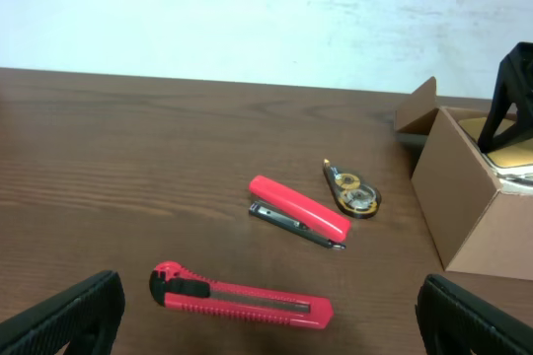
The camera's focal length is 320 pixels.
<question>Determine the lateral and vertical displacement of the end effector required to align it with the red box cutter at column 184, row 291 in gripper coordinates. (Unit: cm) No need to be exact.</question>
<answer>left 6 centimetres and down 11 centimetres</answer>
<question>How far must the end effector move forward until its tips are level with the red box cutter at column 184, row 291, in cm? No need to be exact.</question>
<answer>11 centimetres</answer>
